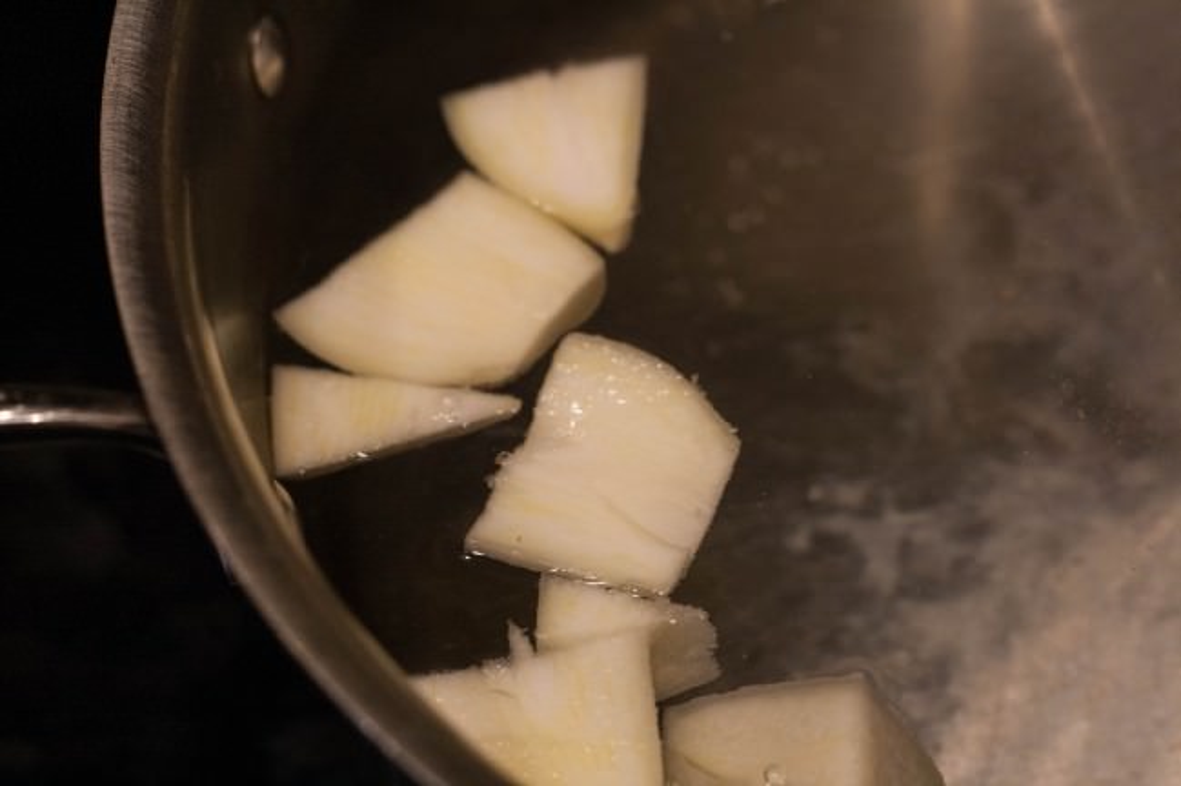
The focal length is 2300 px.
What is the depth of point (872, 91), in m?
0.395
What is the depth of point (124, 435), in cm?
30.1
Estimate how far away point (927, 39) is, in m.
0.401
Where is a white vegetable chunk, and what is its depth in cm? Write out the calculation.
Position in the image: (450, 292)
Edge pixels: (282, 328), (599, 259)
Apparent span = sqrt((599 - 282)^2 + (328 - 259)^2) = 324 px
Actual span ≈ 5.2 cm
Depth = focal length * actual span / apparent span = 2300 * 5.2 / 324 = 36.9 cm
